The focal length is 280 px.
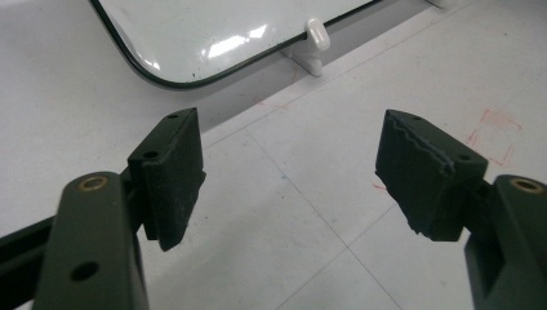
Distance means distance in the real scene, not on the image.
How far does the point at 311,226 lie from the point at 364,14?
208 mm

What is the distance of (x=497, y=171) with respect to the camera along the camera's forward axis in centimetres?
17.3

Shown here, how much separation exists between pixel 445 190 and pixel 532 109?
198mm

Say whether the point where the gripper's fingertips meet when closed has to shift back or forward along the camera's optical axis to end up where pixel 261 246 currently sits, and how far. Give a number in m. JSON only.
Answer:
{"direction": "forward", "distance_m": 0.031}

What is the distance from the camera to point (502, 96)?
21.0 centimetres

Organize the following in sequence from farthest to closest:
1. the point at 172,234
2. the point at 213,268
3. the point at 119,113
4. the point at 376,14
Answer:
the point at 376,14 → the point at 119,113 → the point at 213,268 → the point at 172,234

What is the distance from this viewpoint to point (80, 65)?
0.199 meters

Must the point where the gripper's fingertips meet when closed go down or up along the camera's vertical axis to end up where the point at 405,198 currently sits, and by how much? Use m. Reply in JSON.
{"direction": "down", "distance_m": 0.019}

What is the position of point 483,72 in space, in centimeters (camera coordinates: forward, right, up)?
(22.3, 16.8, 6.6)

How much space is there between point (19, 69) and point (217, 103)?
0.463ft

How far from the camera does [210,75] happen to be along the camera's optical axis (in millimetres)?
157

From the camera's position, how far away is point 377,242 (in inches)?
5.67

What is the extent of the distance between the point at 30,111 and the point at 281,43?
0.538 ft

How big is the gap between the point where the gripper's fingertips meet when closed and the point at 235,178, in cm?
6.0

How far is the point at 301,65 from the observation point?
210 millimetres

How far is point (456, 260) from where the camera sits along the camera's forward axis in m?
0.142

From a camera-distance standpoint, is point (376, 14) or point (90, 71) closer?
point (90, 71)

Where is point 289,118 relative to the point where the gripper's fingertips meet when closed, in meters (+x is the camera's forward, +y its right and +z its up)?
(0.077, 0.006, 0.020)

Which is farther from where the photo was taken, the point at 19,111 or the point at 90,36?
the point at 90,36

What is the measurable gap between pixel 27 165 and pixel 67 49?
10.1 cm

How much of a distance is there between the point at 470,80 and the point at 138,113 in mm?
245

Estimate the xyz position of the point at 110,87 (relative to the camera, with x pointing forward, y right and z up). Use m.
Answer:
(0.189, -0.111, 0.046)

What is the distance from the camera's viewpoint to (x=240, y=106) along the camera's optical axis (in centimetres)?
18.7

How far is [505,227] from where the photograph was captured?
62mm

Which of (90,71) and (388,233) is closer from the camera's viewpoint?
(388,233)

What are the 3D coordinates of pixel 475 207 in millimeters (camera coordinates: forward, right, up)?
(74, 54, -14)

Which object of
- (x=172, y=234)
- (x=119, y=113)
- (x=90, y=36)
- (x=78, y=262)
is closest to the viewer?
(x=78, y=262)
